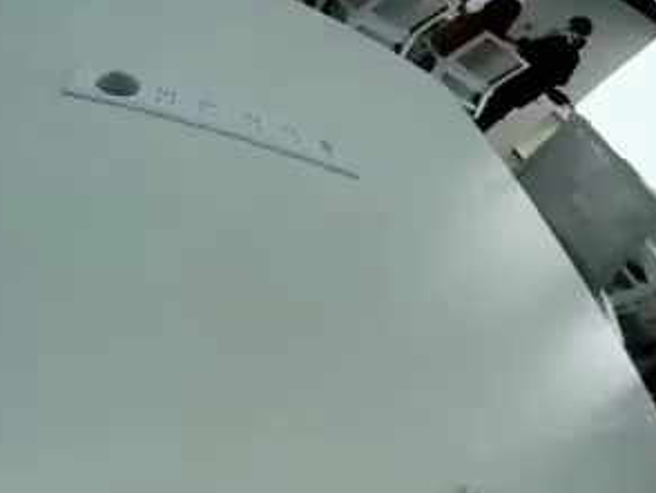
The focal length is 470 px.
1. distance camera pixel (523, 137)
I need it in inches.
It's roughly 155.5 inches from the lens.
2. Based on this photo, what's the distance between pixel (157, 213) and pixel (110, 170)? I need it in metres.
0.048 metres
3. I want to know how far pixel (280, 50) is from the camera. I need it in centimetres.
That's 59.4 centimetres.
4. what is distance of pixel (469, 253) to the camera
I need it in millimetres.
I'd say 484 millimetres.
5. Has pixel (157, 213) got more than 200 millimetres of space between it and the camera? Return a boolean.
True
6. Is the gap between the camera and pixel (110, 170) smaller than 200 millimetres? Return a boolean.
False
